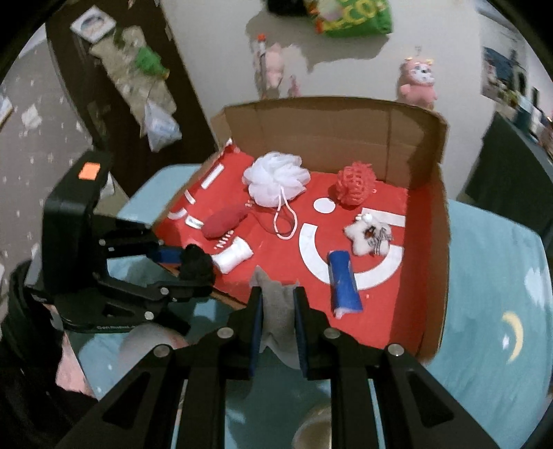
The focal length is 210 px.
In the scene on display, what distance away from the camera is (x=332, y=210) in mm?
294

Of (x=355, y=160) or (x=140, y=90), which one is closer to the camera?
(x=355, y=160)

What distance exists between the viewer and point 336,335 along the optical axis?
7.4 cm

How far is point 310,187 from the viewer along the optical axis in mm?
334

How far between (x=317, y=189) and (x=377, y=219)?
4.25 inches

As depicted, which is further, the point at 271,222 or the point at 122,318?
the point at 271,222

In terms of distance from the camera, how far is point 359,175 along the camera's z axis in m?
0.249

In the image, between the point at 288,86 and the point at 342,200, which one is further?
the point at 288,86

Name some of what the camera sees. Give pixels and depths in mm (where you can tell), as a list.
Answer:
- red mesh pouf [356, 183]
- grey cloth [278, 311]: 113 mm
- red soft pouch [223, 223]: 293 mm
- white mesh pouf [277, 180]
- light-blue cloth [491, 294]
- blue roll [344, 285]: 205 mm

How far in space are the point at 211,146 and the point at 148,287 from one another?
162.0 centimetres

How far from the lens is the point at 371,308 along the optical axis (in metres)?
0.199

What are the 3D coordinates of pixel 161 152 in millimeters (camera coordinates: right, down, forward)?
(-746, -561, 1141)

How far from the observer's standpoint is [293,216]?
301mm

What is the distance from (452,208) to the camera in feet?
0.819

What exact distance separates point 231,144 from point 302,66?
33.64 inches

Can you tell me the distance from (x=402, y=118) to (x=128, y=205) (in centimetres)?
64.1

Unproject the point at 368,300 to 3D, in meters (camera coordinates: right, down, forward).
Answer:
(0.098, 0.065, 0.205)

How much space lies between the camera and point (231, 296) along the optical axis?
0.230 m
